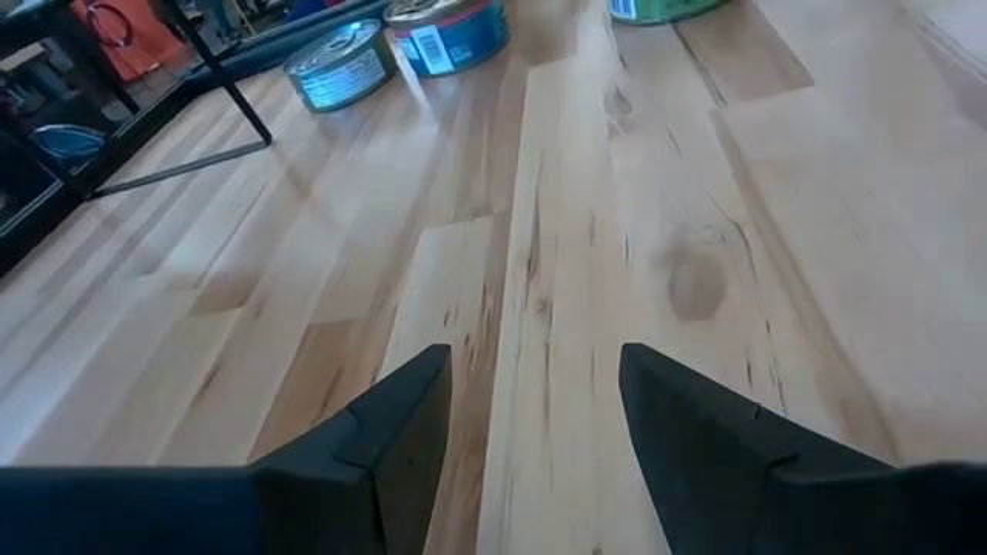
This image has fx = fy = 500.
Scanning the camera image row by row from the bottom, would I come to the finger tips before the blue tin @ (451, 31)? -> Yes
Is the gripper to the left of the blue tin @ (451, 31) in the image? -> No
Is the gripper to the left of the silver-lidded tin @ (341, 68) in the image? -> No
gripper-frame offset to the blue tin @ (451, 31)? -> Left: 4.2 centimetres, up: 9.9 centimetres, forward: 27.1 centimetres
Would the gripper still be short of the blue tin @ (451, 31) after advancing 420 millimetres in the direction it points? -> No
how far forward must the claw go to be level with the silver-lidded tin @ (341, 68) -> Approx. 29.8 centimetres
